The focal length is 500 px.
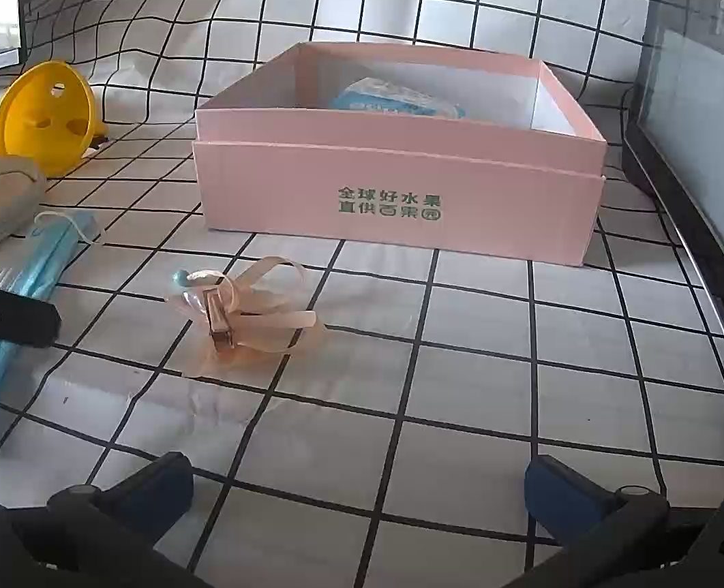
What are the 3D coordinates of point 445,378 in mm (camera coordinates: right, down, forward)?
(31, 31, 187)

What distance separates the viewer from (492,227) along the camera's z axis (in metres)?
0.238

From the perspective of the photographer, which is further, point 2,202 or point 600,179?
point 2,202

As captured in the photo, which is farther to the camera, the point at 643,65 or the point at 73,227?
the point at 643,65

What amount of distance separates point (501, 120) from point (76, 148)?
0.342 m

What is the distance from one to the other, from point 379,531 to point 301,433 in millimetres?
44

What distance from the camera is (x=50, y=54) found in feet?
1.475

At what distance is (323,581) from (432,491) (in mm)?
45

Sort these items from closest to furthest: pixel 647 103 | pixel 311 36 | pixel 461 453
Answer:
pixel 461 453 < pixel 647 103 < pixel 311 36

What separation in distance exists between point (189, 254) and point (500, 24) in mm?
289

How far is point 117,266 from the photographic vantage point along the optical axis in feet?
0.800

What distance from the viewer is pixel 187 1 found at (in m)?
0.416

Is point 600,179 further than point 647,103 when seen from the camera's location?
No

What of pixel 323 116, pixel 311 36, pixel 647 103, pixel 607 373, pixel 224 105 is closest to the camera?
pixel 607 373

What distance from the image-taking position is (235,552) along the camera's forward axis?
131 millimetres

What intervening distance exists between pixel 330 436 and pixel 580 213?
0.507ft

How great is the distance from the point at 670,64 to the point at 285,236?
0.278m

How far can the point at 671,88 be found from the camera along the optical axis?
0.272m

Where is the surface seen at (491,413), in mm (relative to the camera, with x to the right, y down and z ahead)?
(46, 42, 174)

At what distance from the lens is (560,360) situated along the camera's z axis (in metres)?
0.194

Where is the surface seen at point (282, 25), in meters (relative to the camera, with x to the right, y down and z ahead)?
(-0.069, -0.241, 0.405)

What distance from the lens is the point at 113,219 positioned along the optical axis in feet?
0.934

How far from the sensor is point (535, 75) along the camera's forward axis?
0.356 metres
